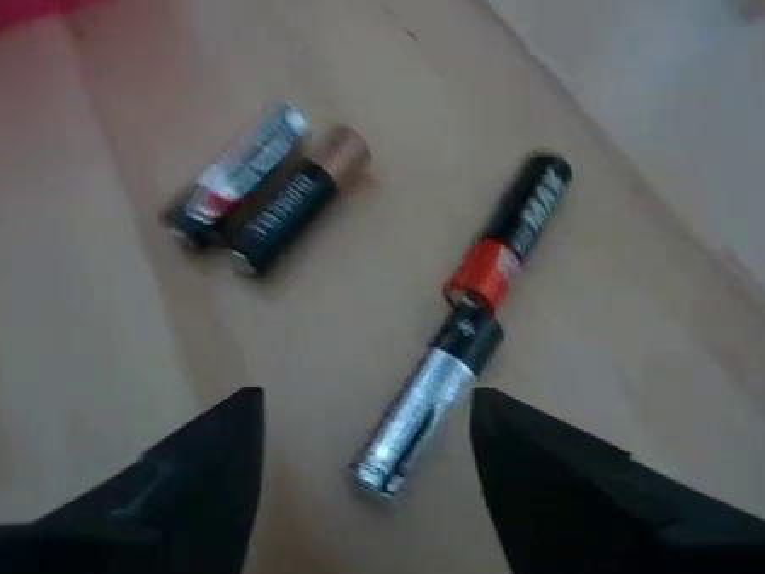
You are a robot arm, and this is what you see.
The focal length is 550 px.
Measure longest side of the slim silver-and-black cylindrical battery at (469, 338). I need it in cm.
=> 5.0 cm
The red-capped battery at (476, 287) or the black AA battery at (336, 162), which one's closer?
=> the red-capped battery
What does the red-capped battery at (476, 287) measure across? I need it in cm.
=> 1.2 cm
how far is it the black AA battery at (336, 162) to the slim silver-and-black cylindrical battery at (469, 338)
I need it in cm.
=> 6.1 cm
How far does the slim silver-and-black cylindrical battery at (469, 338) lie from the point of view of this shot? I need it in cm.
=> 12.8 cm
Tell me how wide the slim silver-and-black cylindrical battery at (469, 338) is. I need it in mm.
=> 11 mm
